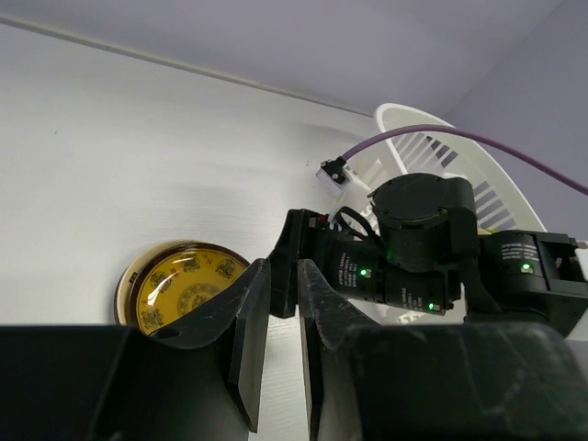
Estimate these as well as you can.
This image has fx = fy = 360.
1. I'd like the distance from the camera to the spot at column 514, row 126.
84.7 centimetres.
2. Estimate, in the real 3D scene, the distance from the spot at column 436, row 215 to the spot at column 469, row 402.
22.4 centimetres.
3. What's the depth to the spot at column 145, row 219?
44.5 centimetres.
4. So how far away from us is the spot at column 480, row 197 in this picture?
70.5 centimetres.
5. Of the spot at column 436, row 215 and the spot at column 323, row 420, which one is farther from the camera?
The spot at column 436, row 215.
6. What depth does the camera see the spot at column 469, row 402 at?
2.9 centimetres.
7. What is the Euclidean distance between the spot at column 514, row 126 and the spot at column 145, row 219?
84.3 centimetres.
